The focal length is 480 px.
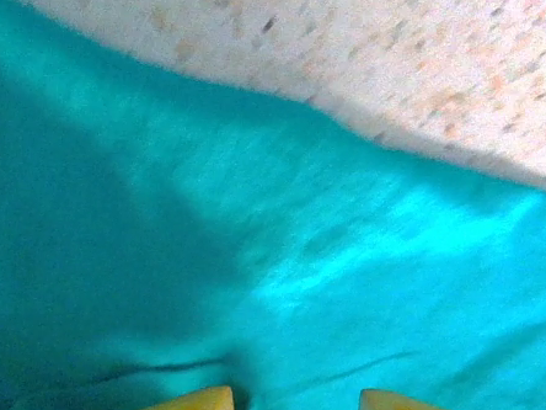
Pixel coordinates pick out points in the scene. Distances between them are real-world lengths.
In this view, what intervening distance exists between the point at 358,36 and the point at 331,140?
2.5cm

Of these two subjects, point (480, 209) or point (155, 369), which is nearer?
point (155, 369)

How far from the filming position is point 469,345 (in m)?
0.14

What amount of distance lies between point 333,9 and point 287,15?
0.038 ft

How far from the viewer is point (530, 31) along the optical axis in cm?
12.9

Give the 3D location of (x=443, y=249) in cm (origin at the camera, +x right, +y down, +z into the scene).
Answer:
(4.6, 1.2, 12.8)

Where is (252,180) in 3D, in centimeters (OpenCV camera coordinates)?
(-0.4, -0.5, 10.7)

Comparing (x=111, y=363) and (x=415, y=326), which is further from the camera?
(x=415, y=326)

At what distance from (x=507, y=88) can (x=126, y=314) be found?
4.46 inches

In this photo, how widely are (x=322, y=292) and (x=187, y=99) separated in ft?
0.18

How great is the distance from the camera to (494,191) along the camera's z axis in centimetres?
13.3

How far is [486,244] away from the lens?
13.3 centimetres

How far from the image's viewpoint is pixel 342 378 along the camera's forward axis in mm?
124

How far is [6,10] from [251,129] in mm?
50

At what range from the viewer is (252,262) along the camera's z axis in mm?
108

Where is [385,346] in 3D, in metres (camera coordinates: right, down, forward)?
(0.031, 0.039, 0.127)

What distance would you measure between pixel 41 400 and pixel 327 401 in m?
0.07

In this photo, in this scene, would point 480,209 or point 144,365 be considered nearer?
point 144,365

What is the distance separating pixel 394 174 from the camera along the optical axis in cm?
12.1

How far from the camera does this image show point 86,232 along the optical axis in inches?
3.79

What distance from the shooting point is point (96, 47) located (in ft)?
0.32
